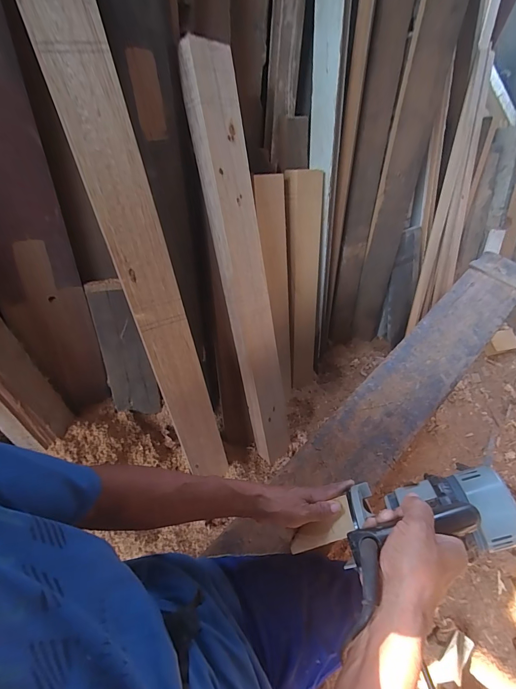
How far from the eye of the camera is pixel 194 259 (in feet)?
2.80

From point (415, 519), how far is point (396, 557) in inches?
1.61

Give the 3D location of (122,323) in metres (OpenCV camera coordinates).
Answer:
(-0.310, -0.032, 0.822)

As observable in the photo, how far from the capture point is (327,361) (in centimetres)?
144.9

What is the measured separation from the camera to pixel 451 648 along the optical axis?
0.89 meters

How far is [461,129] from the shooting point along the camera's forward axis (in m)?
1.34

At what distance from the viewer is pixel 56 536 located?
0.28m

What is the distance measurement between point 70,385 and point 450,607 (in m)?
1.37

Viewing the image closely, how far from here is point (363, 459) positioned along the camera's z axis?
0.71 meters

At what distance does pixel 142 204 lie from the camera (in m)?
0.69

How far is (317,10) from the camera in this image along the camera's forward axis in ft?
3.56

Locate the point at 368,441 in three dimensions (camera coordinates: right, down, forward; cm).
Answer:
(25.6, 23.2, 73.9)

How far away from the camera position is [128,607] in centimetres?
30.1

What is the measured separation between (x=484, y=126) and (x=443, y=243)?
0.43 m

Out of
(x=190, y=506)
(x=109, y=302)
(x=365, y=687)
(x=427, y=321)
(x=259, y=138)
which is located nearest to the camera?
(x=365, y=687)

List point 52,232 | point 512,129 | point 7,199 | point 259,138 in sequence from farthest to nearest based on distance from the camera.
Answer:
point 512,129
point 259,138
point 52,232
point 7,199

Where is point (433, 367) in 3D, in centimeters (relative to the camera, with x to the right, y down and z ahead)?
(47.4, 7.4, 88.5)

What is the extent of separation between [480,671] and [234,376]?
1196 mm

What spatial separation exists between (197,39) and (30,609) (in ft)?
2.97

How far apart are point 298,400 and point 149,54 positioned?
975 millimetres

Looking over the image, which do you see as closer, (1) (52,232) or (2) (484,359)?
(1) (52,232)

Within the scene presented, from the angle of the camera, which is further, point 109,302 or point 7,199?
point 109,302

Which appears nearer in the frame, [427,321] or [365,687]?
[365,687]
